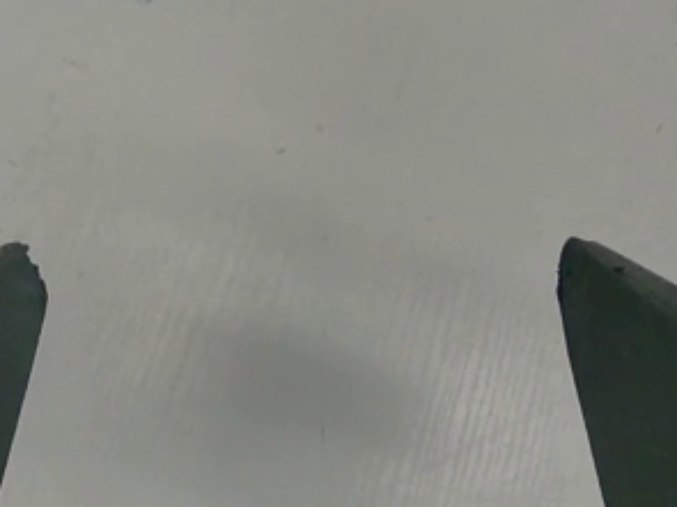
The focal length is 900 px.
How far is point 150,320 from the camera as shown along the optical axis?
320mm

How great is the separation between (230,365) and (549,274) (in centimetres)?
11.8

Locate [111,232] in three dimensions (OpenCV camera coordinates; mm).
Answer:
(-82, -8, 322)

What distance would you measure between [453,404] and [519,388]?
0.079ft

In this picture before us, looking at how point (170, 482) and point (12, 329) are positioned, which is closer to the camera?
point (12, 329)

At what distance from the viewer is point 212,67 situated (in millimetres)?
328

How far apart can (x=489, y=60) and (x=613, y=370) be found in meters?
0.223

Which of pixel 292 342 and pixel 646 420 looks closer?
pixel 646 420

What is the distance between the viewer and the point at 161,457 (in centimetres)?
31.6

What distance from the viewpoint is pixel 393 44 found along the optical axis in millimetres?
330

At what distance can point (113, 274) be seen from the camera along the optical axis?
1.052 feet

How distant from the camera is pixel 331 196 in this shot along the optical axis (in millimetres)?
325

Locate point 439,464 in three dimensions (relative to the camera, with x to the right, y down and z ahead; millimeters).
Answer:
(34, 72, 318)

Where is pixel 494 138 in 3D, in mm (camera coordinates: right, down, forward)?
(57, -42, 328)

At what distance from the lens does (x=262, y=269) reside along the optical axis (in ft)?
1.057

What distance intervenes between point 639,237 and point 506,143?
5.8 cm

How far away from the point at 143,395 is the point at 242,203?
76 millimetres

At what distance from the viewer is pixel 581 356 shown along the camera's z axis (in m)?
0.142

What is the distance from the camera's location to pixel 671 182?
1.078 ft

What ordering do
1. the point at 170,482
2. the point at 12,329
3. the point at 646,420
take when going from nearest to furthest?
the point at 646,420, the point at 12,329, the point at 170,482

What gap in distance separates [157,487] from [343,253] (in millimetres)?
103

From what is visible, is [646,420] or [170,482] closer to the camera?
[646,420]

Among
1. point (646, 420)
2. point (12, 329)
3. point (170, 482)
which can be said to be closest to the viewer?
point (646, 420)
